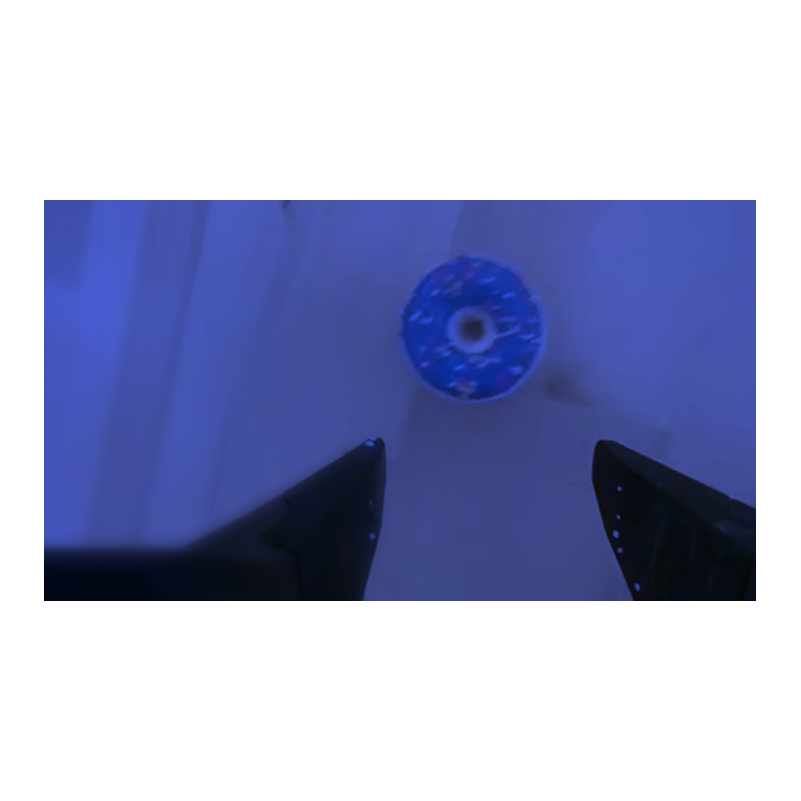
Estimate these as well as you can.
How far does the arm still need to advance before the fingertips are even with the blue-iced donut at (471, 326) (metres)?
0.046
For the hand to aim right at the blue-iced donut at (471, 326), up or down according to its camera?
up
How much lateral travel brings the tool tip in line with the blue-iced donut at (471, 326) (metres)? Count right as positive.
-0.002
